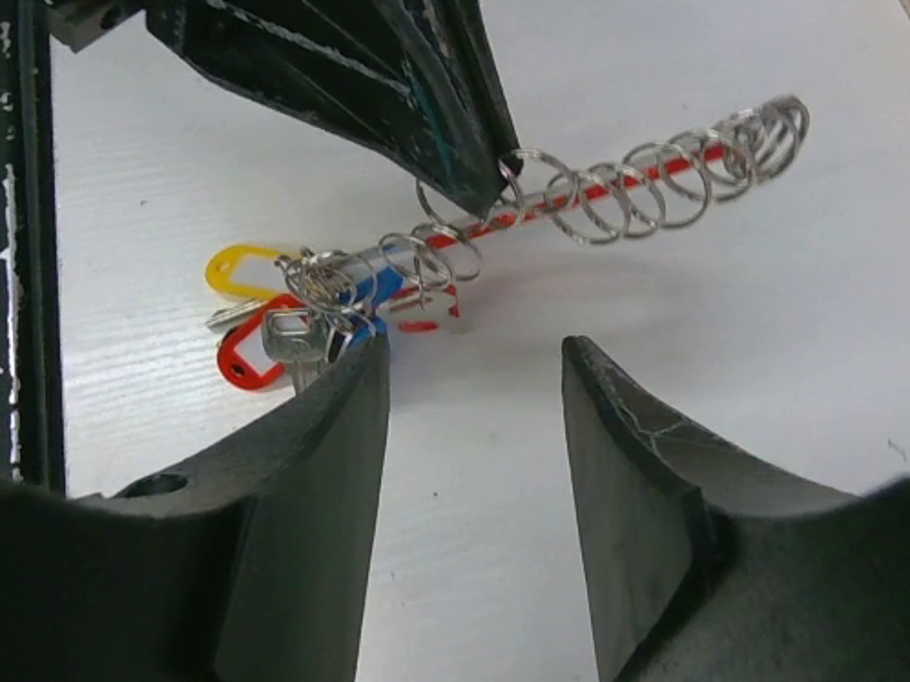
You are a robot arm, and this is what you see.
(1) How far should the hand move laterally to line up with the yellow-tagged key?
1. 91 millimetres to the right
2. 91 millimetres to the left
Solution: 2. 91 millimetres to the left
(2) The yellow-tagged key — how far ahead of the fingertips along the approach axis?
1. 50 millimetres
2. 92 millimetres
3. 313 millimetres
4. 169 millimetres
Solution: 2. 92 millimetres
